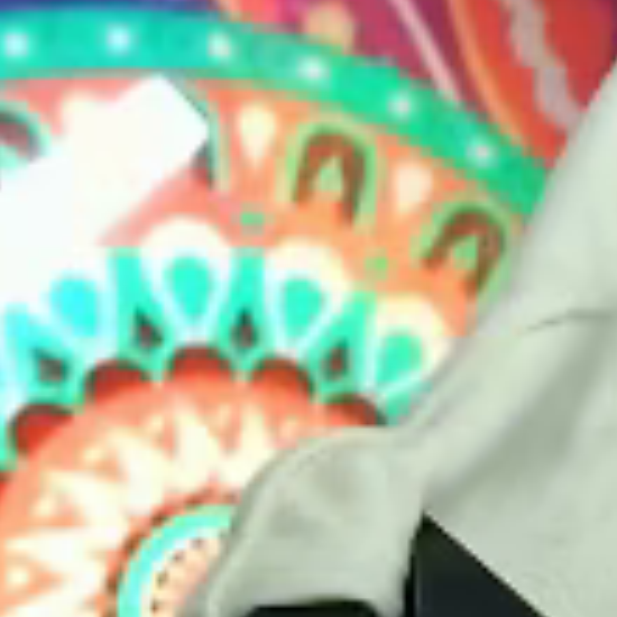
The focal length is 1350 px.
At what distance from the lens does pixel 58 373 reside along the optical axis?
54.0cm

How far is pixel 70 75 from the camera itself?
0.590 meters

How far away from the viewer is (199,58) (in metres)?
0.613

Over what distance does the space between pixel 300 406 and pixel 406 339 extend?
6.4 centimetres

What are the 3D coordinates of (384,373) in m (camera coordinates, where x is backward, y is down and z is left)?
(-0.593, 0.028, -0.033)

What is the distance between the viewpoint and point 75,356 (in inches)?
21.41

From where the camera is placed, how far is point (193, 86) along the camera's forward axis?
608mm

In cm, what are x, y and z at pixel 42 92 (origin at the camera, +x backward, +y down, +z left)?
(-58.6, -9.2, 11.3)

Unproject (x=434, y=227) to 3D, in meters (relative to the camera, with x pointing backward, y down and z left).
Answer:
(-0.629, -0.038, -0.059)

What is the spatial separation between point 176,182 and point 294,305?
73 millimetres

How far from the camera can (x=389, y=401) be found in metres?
0.590

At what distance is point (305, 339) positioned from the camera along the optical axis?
0.584m

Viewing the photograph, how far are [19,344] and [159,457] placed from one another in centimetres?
7.1

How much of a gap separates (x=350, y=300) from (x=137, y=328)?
98 mm

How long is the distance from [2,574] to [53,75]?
216 millimetres

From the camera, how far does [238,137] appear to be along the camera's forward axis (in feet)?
1.981

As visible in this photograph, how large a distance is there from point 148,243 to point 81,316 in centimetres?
4.3

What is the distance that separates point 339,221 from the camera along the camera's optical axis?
0.610 metres
